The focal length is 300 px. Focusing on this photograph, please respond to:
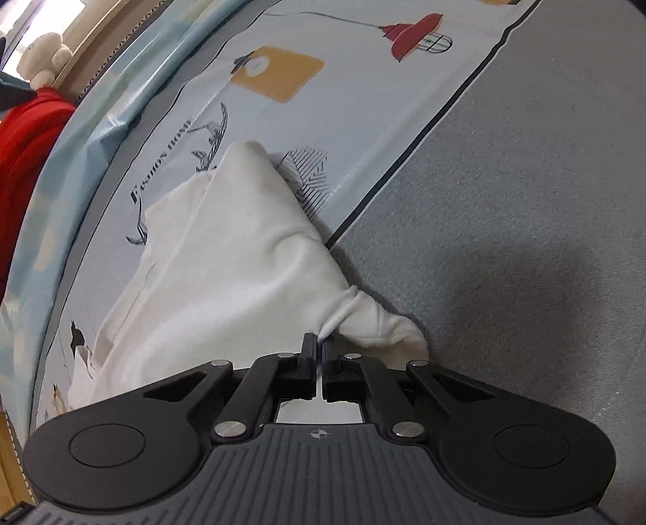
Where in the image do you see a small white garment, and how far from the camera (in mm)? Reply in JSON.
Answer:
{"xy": [225, 262], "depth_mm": 184}

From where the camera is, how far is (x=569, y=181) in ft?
0.452

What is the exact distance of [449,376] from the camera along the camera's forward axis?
0.082m

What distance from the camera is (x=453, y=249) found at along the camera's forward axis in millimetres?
166

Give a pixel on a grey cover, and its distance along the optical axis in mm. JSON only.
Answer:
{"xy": [525, 201], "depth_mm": 151}

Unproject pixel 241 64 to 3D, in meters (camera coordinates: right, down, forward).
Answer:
(-0.094, -0.251, 0.295)

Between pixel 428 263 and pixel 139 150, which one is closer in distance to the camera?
pixel 428 263

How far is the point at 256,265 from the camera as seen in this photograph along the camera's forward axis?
17.4 centimetres

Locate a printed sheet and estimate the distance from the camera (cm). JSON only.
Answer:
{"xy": [363, 133], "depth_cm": 20.7}

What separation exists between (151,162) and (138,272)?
0.494 ft

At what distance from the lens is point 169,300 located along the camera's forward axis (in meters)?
0.199

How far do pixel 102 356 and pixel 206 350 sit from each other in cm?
20.4

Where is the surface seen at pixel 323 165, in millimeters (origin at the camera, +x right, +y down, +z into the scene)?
(3, -79, 216)

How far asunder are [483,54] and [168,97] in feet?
1.348

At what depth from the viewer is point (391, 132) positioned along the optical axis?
0.198 m

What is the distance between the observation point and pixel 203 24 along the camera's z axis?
356 mm

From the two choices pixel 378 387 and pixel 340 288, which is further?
pixel 340 288

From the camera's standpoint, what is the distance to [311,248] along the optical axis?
0.535ft

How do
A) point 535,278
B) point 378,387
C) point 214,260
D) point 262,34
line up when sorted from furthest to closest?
point 262,34 > point 214,260 > point 535,278 > point 378,387

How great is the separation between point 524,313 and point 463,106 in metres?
0.148
